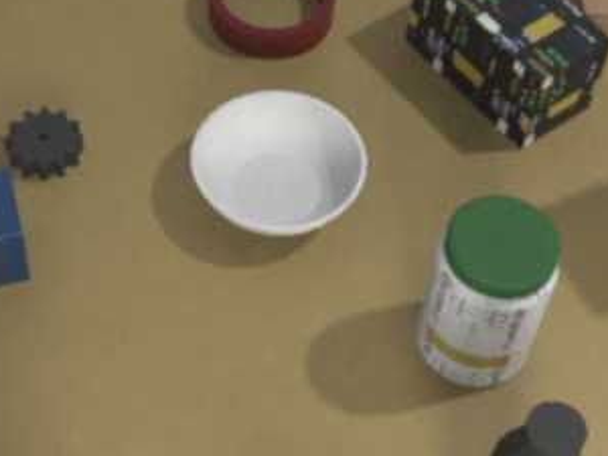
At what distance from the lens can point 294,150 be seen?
97.3cm

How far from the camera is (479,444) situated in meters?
0.863

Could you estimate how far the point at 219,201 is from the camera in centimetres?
93.3

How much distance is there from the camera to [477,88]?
0.999 meters

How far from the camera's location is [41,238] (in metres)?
0.925

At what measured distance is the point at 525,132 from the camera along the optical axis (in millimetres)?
978
